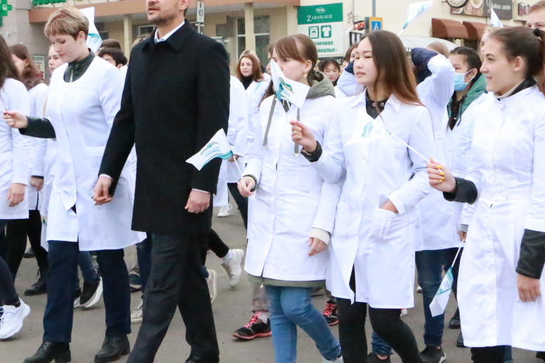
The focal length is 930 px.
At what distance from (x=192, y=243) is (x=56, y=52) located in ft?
5.28

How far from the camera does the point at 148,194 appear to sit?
5.00 meters

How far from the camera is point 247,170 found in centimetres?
491

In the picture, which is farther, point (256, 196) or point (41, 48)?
point (41, 48)

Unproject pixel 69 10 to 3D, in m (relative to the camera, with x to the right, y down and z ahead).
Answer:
(-1.27, -1.07, 5.76)

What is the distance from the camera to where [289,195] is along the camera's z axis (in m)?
4.77

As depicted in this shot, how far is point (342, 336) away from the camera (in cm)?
447

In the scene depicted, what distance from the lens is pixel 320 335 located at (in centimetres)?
475

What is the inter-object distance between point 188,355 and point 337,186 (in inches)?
73.4

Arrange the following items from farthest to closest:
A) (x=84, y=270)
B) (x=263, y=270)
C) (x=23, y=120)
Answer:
(x=84, y=270), (x=23, y=120), (x=263, y=270)

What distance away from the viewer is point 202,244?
213 inches

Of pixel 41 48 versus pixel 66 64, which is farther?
pixel 41 48

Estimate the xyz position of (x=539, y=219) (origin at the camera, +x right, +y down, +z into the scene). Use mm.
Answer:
(1062, 151, 3721)

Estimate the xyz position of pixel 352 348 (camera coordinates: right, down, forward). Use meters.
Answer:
(0.38, 0.79, 4.45)

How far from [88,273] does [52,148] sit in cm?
110

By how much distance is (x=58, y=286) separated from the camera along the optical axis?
552cm

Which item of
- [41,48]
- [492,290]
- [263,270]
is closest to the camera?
[492,290]

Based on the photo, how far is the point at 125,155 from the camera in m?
5.31

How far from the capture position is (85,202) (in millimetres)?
5562

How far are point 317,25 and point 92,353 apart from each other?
88.8 feet

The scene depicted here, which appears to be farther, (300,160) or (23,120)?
(23,120)

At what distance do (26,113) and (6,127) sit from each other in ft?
0.82

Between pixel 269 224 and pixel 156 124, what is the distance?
83 centimetres
